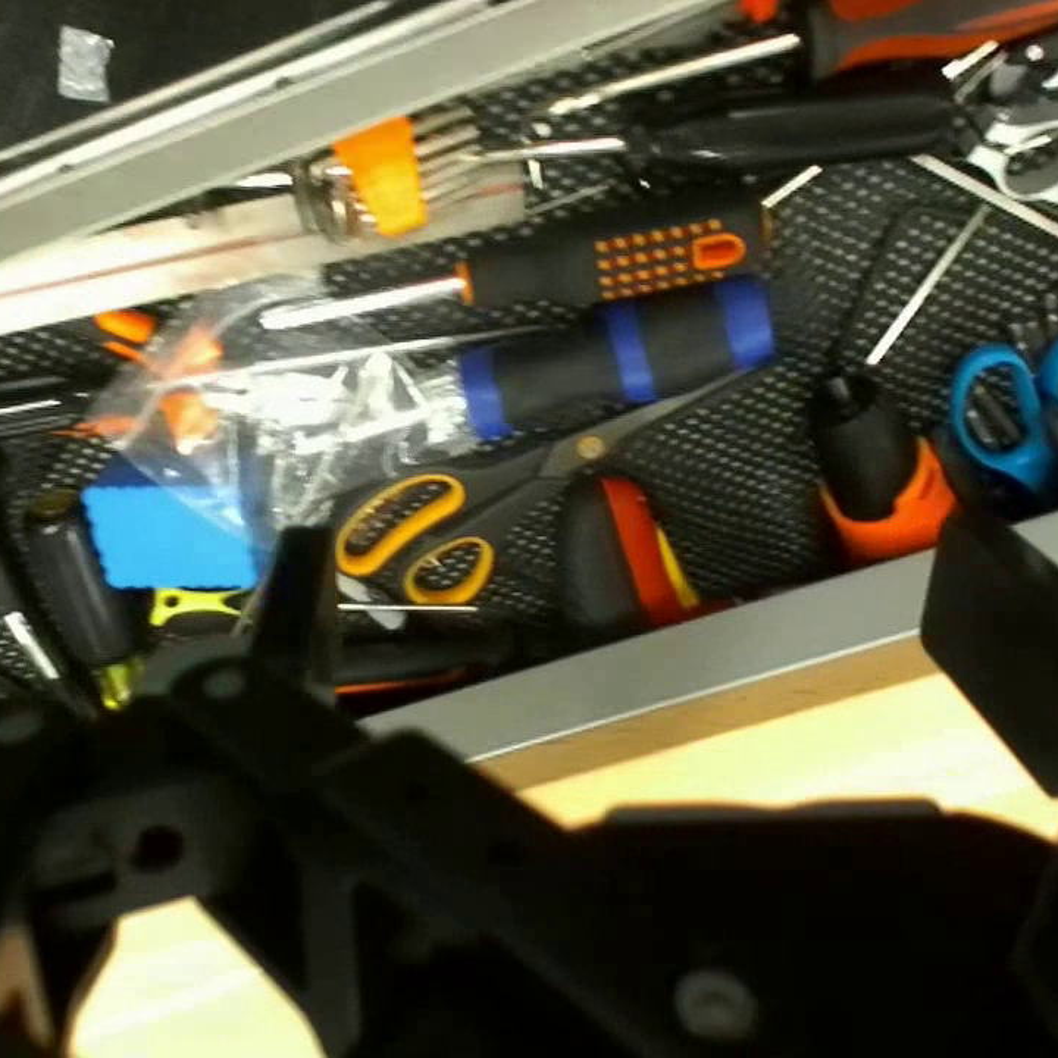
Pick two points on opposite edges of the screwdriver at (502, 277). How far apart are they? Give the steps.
Real size ~ 18.5 cm
Opposite edges: (260, 326), (766, 225)
Size in the image = sqrt((766 - 260)**2 + (326 - 225)**2) = 516 px
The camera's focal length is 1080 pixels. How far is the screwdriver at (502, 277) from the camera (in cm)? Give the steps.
Depth = focal length * real size / size in the image = 1080 * 18.5 / 516 = 38.7 cm
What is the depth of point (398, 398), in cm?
42.1
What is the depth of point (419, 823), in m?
0.09
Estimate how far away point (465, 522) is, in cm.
47.0
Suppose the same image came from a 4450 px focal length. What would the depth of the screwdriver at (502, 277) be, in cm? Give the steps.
Depth = focal length * real size / size in the image = 4450 * 18.5 / 516 = 159.5 cm
